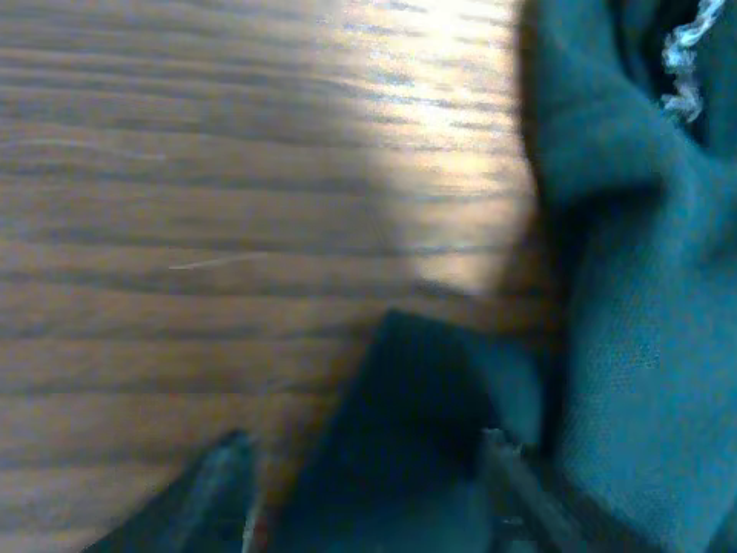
Prompt: So how far away from us is the spot at (364, 503) in this picture? No need to be exact.
Response: Roughly 10 centimeters

Prompt: What distance is the spot at (103, 254) from the camera at? No need to be exact.
Response: Roughly 9 centimeters

Prompt: Where along the depth axis is the spot at (458, 444), counting from the camera? No need to be exact.
Response: Roughly 10 centimeters

